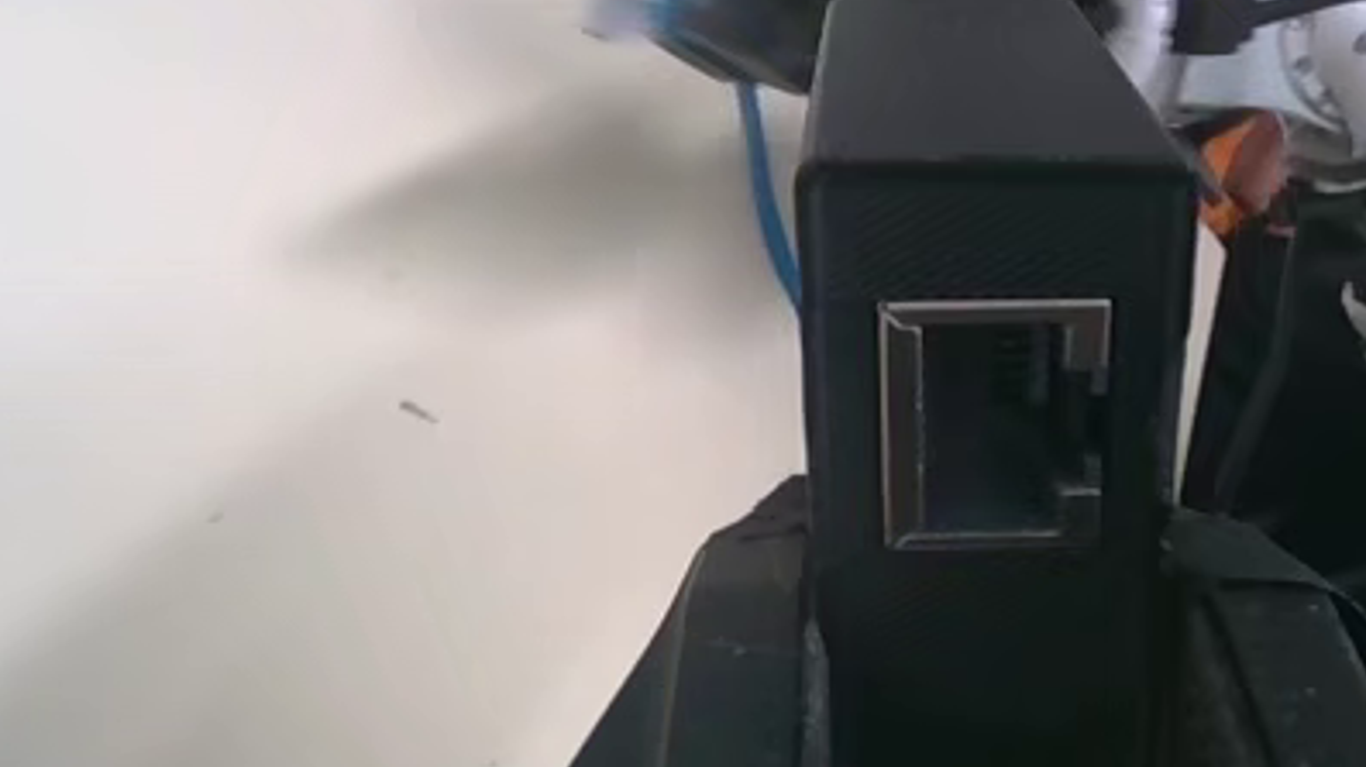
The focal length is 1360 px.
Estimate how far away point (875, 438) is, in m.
0.08
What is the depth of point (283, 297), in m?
0.24
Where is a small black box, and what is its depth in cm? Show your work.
Location: (989, 187)
Endpoints: (813, 502), (1168, 502)
Span in the image = 1168 - 813 = 355 px
Real span ≈ 2.0 cm
Distance = focal length · real span / span in the image = 1360 · 2.0 / 355 = 7.7 cm
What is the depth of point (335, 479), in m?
0.22
